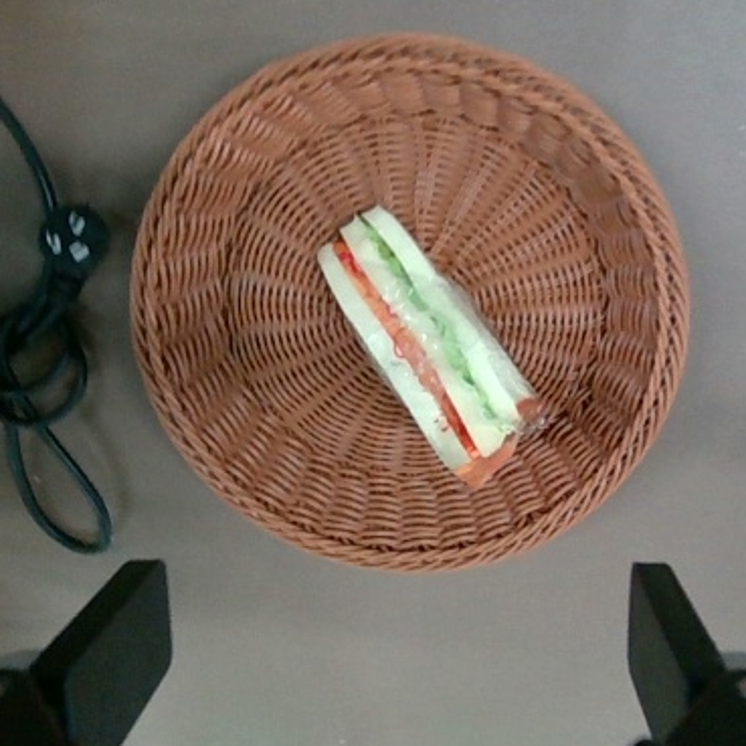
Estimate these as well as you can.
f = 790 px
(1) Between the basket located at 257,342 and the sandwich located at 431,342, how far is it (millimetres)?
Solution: 136 mm
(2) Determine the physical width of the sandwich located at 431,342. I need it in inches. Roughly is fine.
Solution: roughly 2 in
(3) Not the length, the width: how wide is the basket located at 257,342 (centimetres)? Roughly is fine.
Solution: It measures about 29 cm.
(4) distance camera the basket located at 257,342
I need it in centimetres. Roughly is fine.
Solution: Around 46 cm.
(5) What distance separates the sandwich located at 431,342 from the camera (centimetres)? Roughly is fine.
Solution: 37 cm or so.
